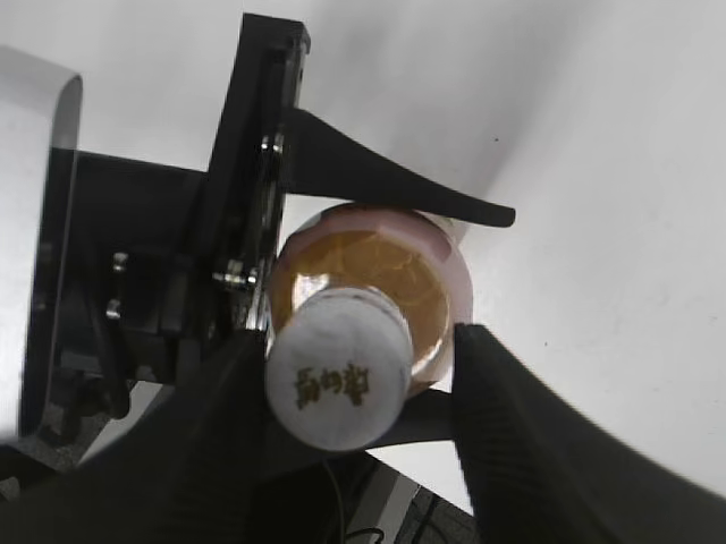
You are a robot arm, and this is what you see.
Q: Tell me the distance between the spot at (238, 465) and the spot at (627, 313).
A. 437mm
B. 279mm
A: B
Q: Estimate the camera's range to the spot at (5, 365).
A. 317mm
B. 140mm
C. 93mm
D. 211mm
A: C
Q: Find the depth of the spot at (470, 82).
A. 68mm
B. 306mm
C. 112mm
D. 185mm
A: B
